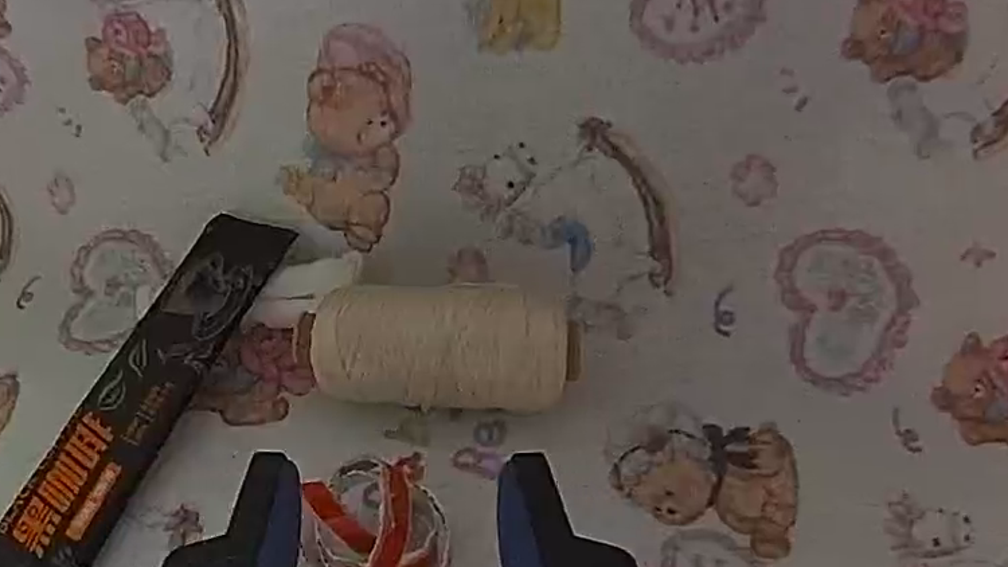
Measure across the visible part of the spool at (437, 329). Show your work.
True size ≈ 2.3 cm
Opposite edges: (437, 288), (437, 406)
Size in pixels = 406 − 288 = 118 px
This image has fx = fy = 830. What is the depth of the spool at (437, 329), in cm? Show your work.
Depth = focal length × true size / size in pixels = 830 × 2.3 / 118 = 16.2 cm
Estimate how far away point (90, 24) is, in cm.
18.0
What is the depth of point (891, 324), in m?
0.155
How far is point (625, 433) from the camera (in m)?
0.158
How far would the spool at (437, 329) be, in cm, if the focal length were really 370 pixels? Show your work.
Depth = focal length × true size / size in pixels = 370 × 2.3 / 118 = 7.2 cm
